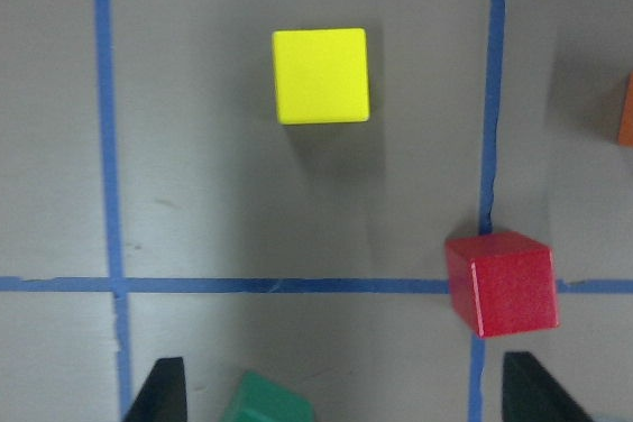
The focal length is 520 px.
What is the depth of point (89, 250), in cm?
33.8
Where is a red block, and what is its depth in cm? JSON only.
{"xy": [502, 278], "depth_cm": 29.6}
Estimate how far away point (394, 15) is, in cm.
32.4
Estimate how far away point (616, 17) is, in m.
0.327
